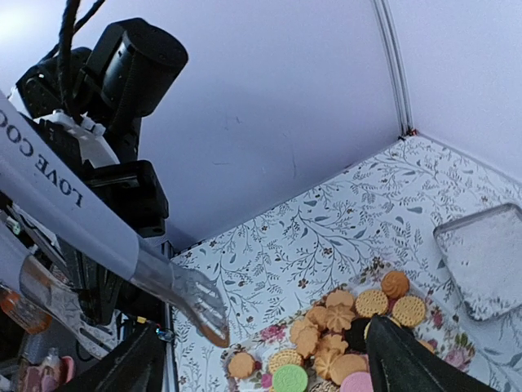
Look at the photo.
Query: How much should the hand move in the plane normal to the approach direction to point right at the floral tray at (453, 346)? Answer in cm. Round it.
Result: Right by 24 centimeters, then down by 19 centimeters.
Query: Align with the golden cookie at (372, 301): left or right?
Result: Right.
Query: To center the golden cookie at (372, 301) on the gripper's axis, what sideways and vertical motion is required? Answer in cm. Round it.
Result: Right by 15 centimeters, then down by 19 centimeters.
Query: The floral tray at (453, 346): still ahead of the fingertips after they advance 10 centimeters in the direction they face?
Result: No.
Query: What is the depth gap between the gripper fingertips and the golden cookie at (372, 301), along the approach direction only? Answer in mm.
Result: About 187 millimeters.
